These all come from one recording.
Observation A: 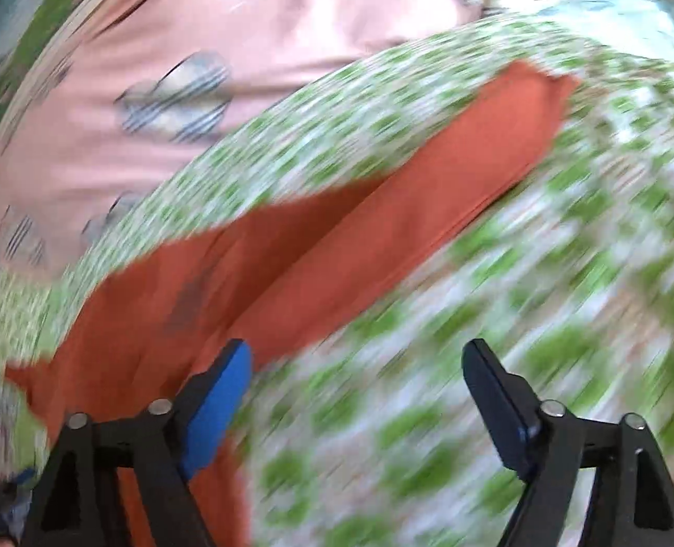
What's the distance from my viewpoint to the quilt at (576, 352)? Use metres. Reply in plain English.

I'd say 0.117 metres.

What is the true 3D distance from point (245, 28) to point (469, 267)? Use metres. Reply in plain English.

Approximately 0.494 metres.

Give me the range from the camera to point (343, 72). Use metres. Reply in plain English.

About 0.426 metres.

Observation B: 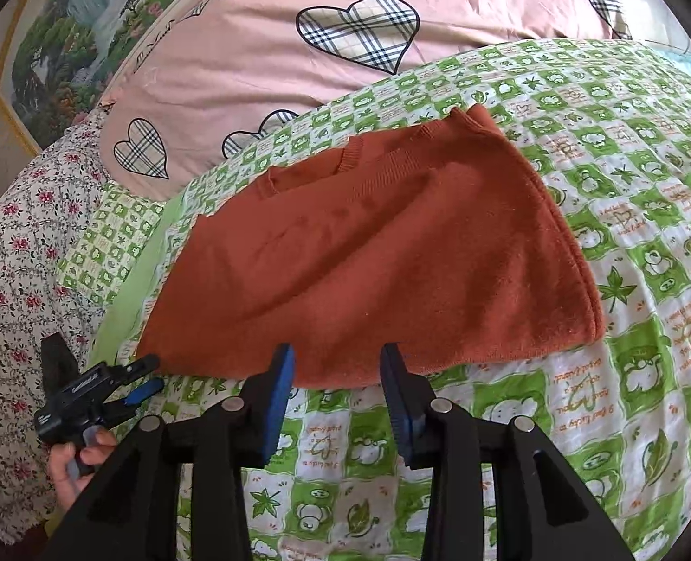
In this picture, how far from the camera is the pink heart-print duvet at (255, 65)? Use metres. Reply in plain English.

Looks like 0.391 metres.

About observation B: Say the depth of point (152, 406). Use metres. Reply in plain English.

It's 0.268 metres away.

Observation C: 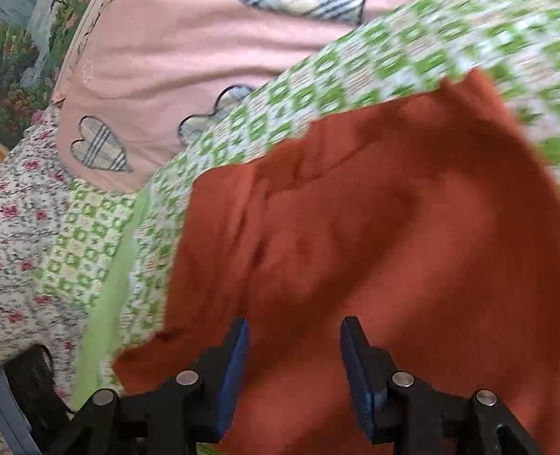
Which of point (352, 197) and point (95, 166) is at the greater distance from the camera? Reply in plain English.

Point (95, 166) is deeper.

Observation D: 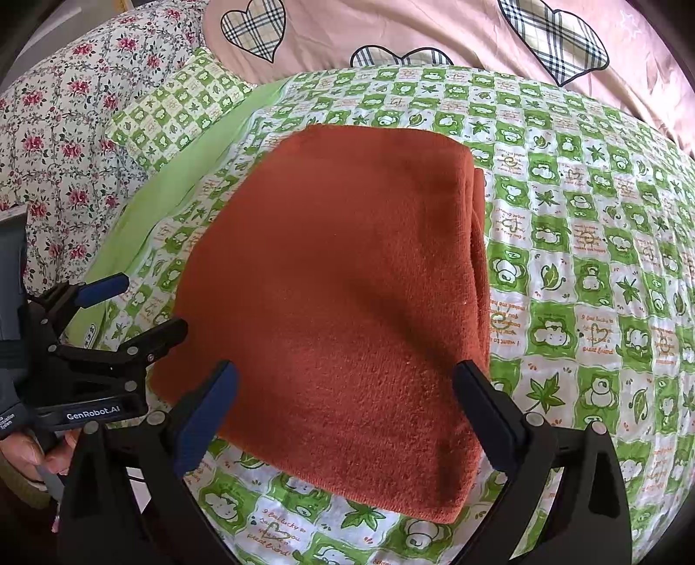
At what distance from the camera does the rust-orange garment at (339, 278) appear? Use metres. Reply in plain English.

Approximately 0.158 metres.

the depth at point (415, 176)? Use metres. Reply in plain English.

Approximately 0.189 metres.

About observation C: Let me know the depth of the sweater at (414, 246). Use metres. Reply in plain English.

I'd estimate 0.141 metres.

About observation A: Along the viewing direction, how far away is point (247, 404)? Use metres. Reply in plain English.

0.210 metres.

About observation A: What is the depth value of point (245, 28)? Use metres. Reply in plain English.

About 0.386 metres.

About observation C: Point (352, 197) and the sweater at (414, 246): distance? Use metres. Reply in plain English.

About 0.072 metres.

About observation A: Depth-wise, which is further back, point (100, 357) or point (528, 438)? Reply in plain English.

Point (100, 357) is more distant.

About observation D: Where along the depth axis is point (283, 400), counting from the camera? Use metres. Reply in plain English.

Close to 0.135 metres.

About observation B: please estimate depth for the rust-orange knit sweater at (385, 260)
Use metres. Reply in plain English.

Its depth is about 0.202 metres.

